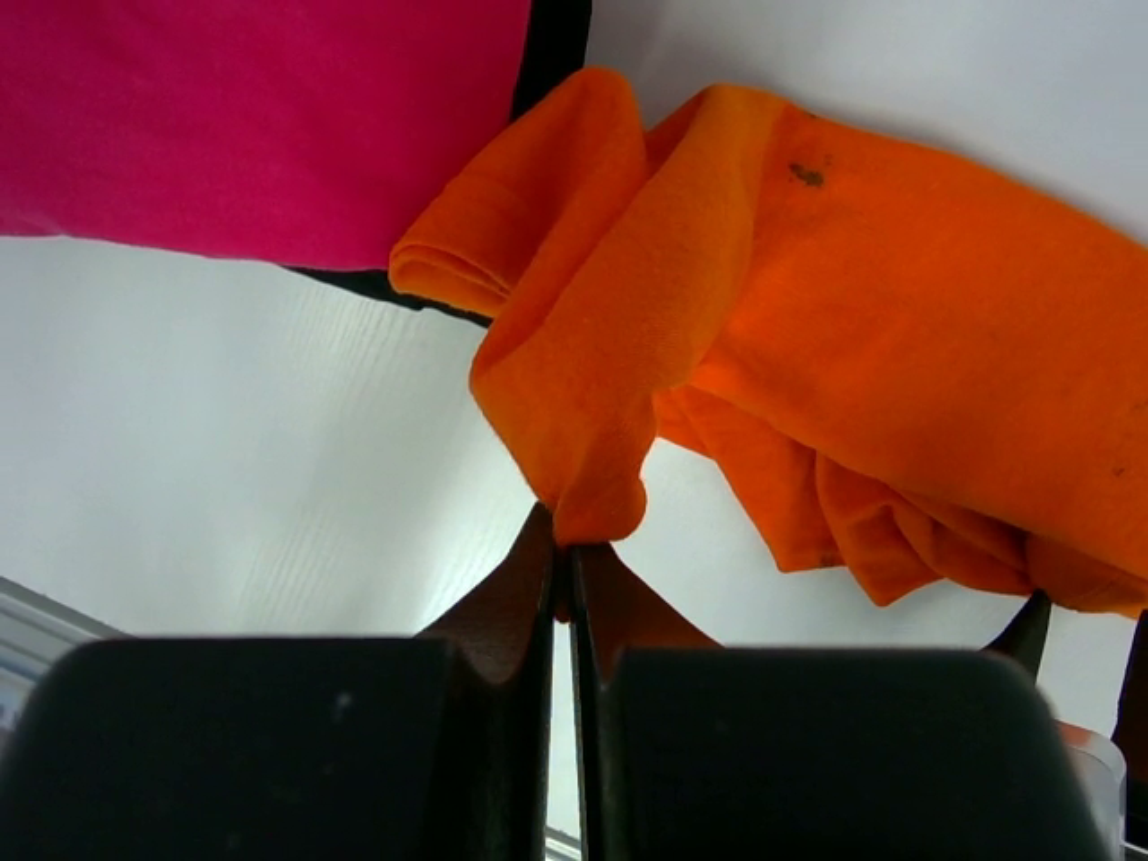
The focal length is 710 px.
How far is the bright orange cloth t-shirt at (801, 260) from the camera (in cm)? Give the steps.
Physical span ≈ 16.2 cm
Edges: (752, 518), (828, 120)
Apparent span = √((828 - 752)² + (518 - 120)²) = 405 px
Depth = focal length · physical span / apparent span = 710 · 16.2 / 405 = 28.4 cm
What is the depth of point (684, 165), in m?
0.167
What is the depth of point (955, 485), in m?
0.273
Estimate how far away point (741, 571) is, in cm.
33.7
